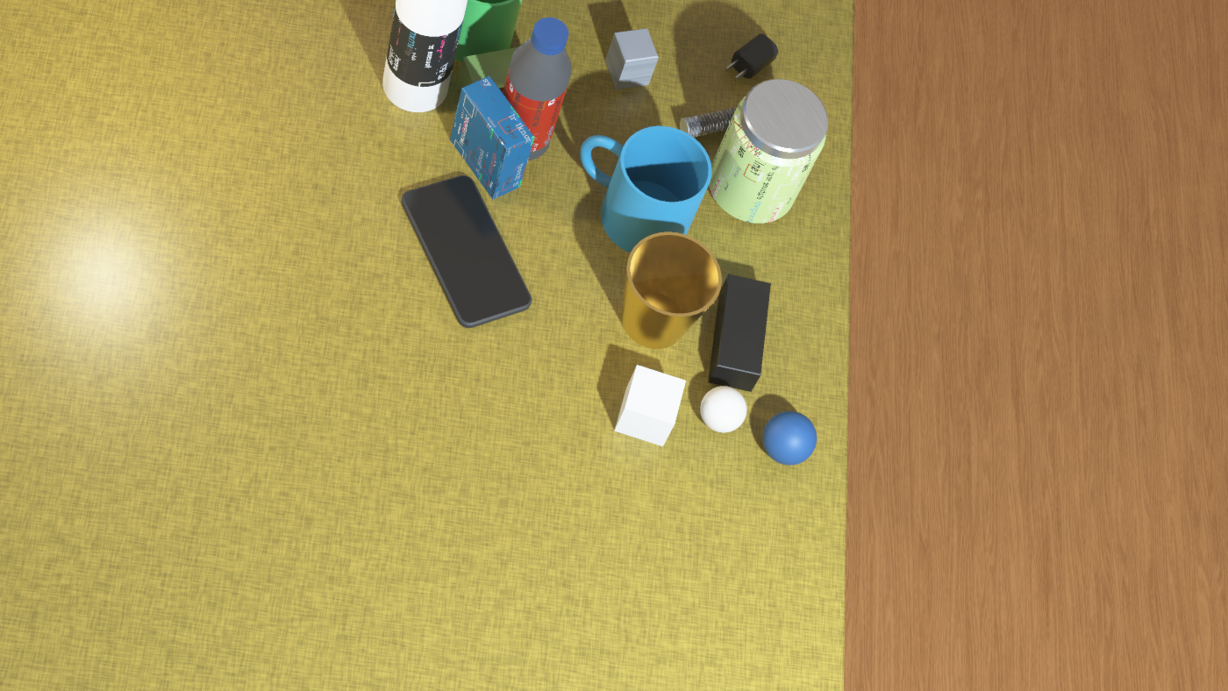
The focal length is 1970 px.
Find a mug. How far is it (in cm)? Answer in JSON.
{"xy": [656, 174], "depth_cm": 178.4}
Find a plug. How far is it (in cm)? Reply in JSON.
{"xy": [753, 56], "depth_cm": 186.0}
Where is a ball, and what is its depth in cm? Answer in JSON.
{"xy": [723, 409], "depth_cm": 166.1}
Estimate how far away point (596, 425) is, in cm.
167.2
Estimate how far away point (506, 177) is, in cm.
173.4
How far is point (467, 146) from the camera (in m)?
1.751
